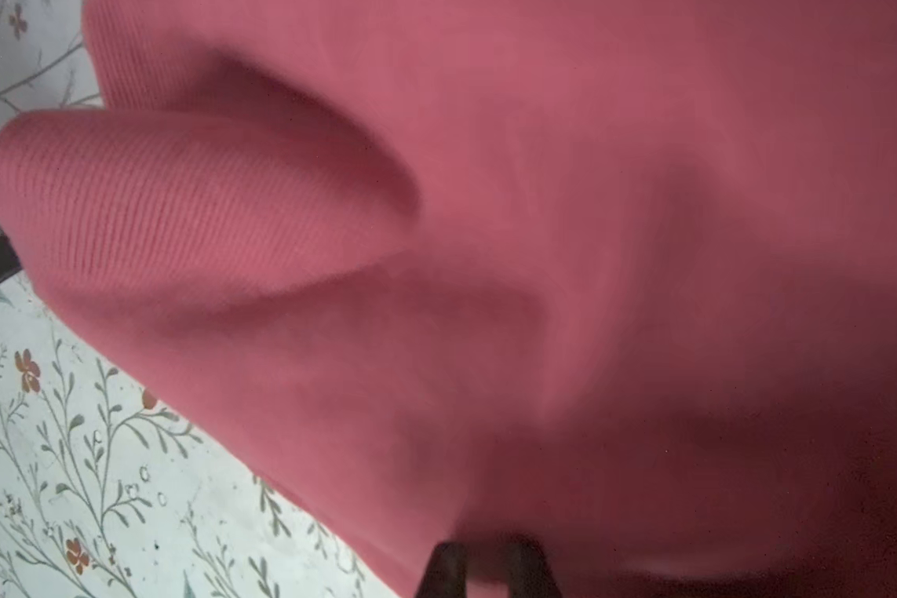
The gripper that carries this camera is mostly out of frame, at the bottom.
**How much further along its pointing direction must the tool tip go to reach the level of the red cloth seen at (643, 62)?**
The axial distance from the jaws to the red cloth seen at (643, 62) is 2.1 cm.

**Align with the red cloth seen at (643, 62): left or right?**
To line up with the red cloth seen at (643, 62), the gripper must shift right.

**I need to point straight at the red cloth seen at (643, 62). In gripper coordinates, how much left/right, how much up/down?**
The alignment correction needed for the red cloth seen at (643, 62) in gripper coordinates is 2.4 cm to the right and 7.9 cm up.

